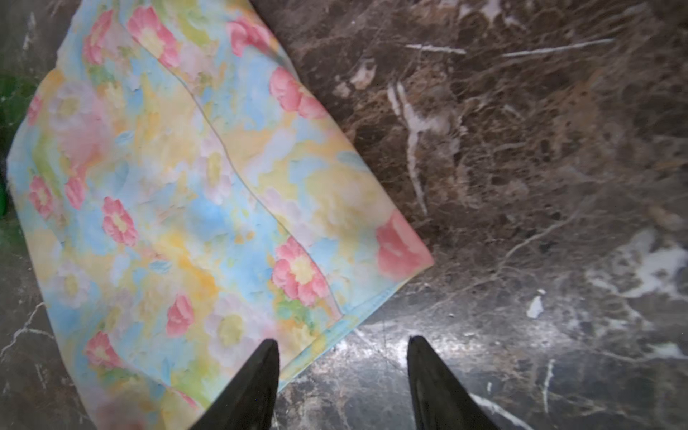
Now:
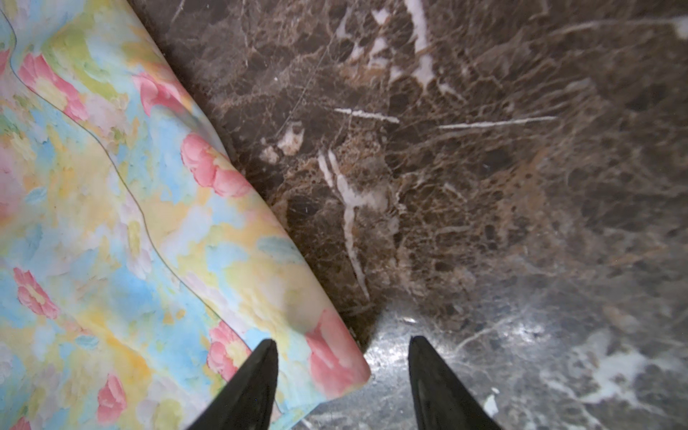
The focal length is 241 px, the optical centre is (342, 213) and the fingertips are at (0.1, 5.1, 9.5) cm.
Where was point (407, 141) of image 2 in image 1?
[472, 70]
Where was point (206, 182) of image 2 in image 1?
[292, 107]
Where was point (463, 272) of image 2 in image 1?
[518, 184]
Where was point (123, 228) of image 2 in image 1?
[202, 161]
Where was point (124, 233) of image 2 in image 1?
[204, 165]
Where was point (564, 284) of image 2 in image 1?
[612, 189]
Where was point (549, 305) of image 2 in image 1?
[597, 210]
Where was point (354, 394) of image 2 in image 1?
[406, 301]
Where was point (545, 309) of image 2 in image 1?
[593, 213]
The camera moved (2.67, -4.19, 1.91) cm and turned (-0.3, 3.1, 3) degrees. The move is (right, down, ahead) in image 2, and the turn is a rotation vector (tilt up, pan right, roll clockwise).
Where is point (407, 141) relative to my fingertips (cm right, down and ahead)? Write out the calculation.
Match in image 1: (472, 70)
Lens distortion: small
Without the rotation = (472, 70) rotated by (0.3, -3.1, -3) degrees = (449, 66)
Shift in y = 66 - 141 = -75 px
Pixels from centre = 66 - 213 = -147 px
Depth = (focal length × move down - pixels from centre × move ahead) / shift = (241 × (-4.19) - (-147) × 1.91) / (-75) = (-1009.79 - (-280.77)) / (-75) = -729.02 / (-75) = 9.7 cm
Right of the camera ≈ 2.6 cm
Down from the camera ≈ -2.7 cm
Offset = (right, down, depth) - fingertips = (2.6, -2.7, 9.7) - (0.1, 5.1, 9.5) = (2.5, -7.8, 0.2) cm
Between the fingers? no
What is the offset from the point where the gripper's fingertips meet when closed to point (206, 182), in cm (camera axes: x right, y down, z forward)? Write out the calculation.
Match in image 1: (292, 107)
Lens distortion: small, but non-square pixels can throw off triangulation
Depth by eye ≈ 11.8 cm
Right of the camera = (x - centre x) × depth / focal length = (206 - 342) × 11.8 / 241 = -6.7 cm
Down from the camera = (y - centre y) × depth / focal length = (182 - 213) × 11.8 / 241 = -1.5 cm
Offset = (right, down, depth) - fingertips = (-6.7, -1.5, 11.8) - (0.1, 5.1, 9.5) = (-6.8, -6.6, 2.3) cm
Between the fingers? no
